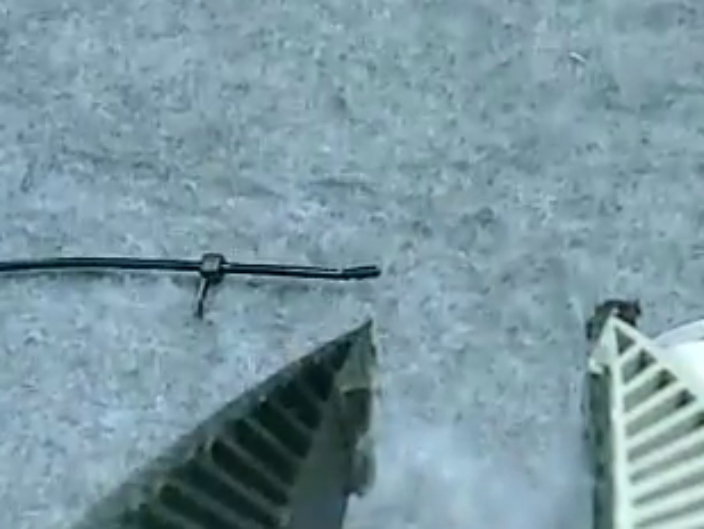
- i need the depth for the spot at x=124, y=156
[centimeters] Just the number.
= 22.4
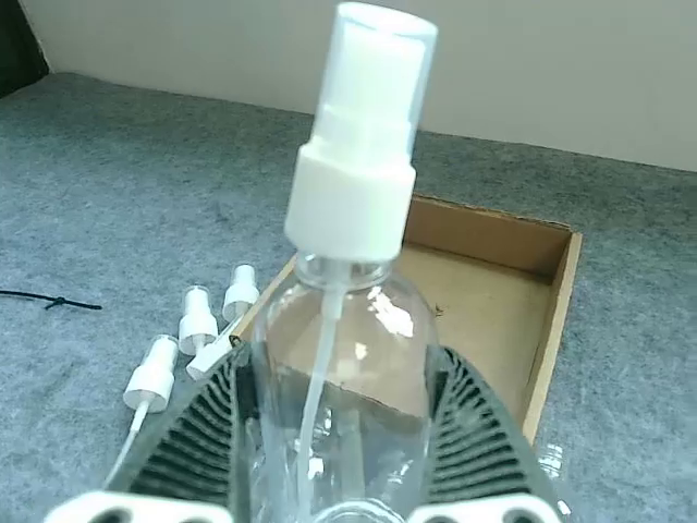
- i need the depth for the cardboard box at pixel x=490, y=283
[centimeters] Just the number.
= 32.4
